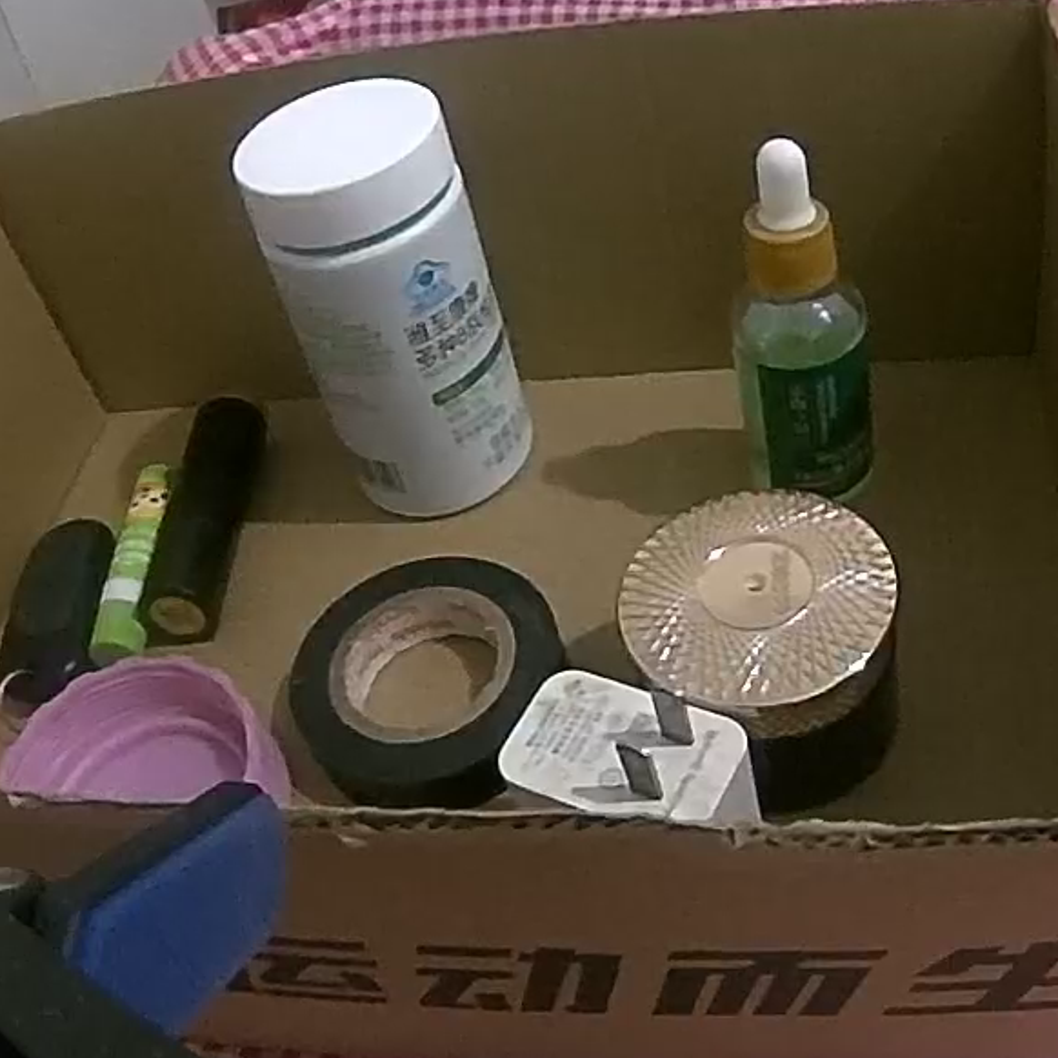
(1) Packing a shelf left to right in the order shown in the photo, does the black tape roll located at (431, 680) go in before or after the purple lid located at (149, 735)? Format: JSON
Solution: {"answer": "after"}
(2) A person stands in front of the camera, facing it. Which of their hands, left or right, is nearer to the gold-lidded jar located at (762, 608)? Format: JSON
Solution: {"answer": "left"}
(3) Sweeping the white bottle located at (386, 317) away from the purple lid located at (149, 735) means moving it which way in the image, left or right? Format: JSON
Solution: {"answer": "right"}
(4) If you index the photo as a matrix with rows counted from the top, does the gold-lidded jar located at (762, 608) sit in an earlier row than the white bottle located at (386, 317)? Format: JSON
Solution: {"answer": "no"}
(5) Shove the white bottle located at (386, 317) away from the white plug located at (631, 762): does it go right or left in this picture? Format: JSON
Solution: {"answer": "left"}
